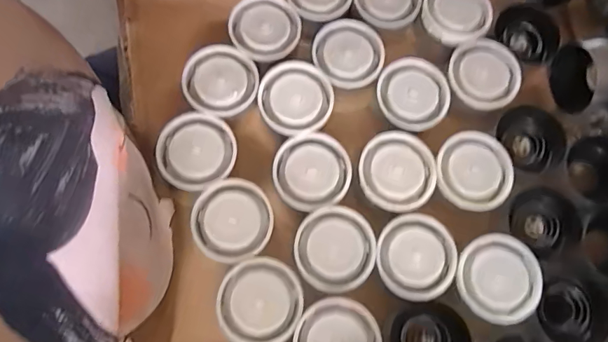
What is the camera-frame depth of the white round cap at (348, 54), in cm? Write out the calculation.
Opposite edges: (311, 52), (385, 52)
Physical span across the line of sight ≈ 6.4 cm
Apparent span = 385 − 311 = 74 px
Focal length ≈ 430 px
Distance = focal length × physical span ÷ apparent span = 430 × 6.4 ÷ 74 = 37.2 cm
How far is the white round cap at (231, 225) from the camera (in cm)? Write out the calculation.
Opposite edges: (231, 178), (231, 263)
Physical span across the line of sight ≈ 6.9 cm
Apparent span = 263 − 178 = 85 px
Distance = focal length × physical span ÷ apparent span = 430 × 6.9 ÷ 85 = 34.9 cm
